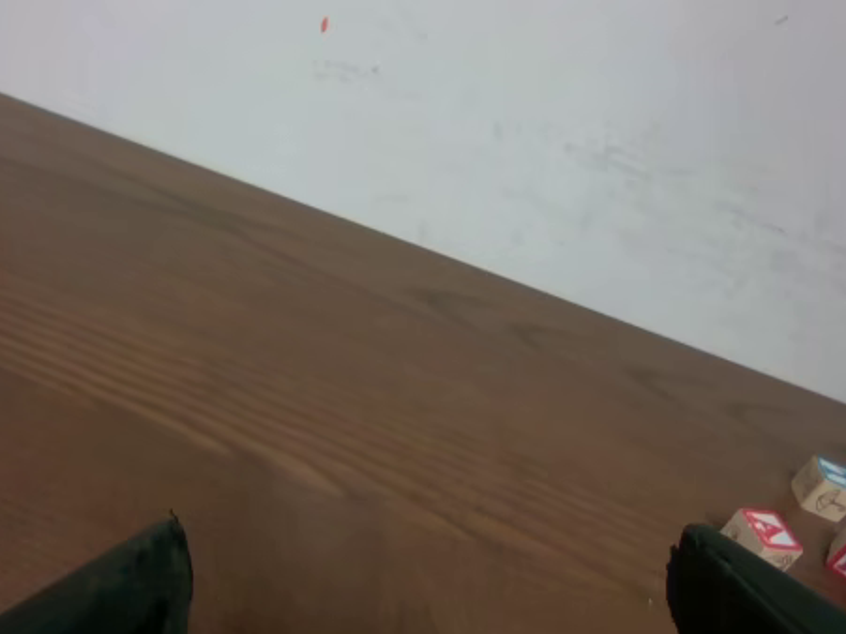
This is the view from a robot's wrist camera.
**Question:** If the photo were flipped horizontally, which side would the cream cube at x=826, y=486 be on, right or left?
**Answer:** Left

**Question:** Would you disagree or agree with calling it a mistake to say the small alphabet block at x=758, y=528 is right of the gripper from the camera's view?
**Answer:** Disagree

**Question:** Is the cream cube at x=826, y=486 closer to the image's left edge than to its right edge?
**Answer:** No

